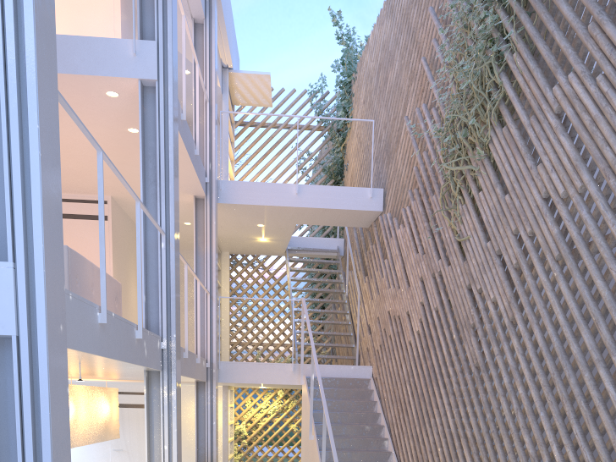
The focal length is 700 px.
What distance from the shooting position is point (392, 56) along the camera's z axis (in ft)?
19.8

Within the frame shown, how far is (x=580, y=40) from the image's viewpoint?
2968mm

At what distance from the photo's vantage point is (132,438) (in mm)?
7051

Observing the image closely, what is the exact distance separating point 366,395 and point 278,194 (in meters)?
1.65

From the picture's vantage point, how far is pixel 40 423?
1681mm

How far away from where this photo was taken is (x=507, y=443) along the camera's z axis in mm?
2868

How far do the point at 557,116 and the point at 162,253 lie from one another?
1.86 metres

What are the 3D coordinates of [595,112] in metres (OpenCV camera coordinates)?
(0.96, -0.37, 2.60)

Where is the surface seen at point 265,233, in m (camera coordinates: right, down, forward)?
(-0.38, 0.04, 6.68)

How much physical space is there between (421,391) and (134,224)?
3272 mm

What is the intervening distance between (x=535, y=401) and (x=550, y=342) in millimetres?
253

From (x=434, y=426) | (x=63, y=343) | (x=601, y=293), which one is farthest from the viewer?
(x=434, y=426)

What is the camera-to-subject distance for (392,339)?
500 centimetres

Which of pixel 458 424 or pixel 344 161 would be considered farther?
pixel 344 161

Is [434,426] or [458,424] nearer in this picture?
[458,424]

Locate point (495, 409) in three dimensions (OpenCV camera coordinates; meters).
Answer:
(0.84, 0.74, 3.05)

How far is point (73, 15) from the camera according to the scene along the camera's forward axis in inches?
209

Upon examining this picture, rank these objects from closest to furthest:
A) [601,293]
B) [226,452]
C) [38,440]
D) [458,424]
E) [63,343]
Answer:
[38,440] < [63,343] < [601,293] < [458,424] < [226,452]

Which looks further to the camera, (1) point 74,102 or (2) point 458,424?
(1) point 74,102

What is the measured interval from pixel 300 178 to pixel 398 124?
2320 millimetres

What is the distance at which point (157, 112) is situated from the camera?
149 inches

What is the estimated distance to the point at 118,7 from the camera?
5320mm

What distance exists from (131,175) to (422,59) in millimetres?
2005
